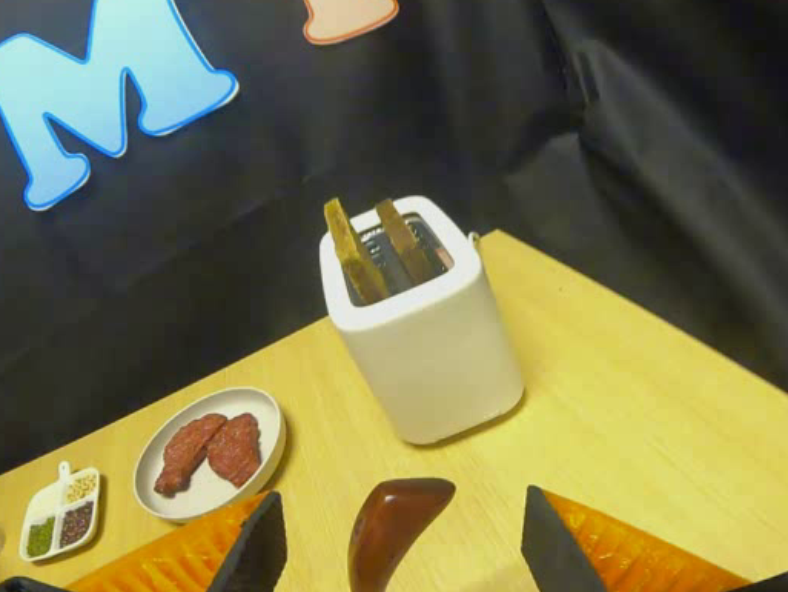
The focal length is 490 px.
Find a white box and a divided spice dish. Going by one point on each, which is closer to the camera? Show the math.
White box: at (424, 325), depth ≈ 33.7 cm
Divided spice dish: at (63, 512), depth ≈ 46.4 cm
Depths: 33.7 < 46.4
Answer: white box
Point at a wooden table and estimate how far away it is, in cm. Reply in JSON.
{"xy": [719, 455], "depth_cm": 28.1}
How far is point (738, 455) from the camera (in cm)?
27.3
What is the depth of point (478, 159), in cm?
82.3
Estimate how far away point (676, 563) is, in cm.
8.7
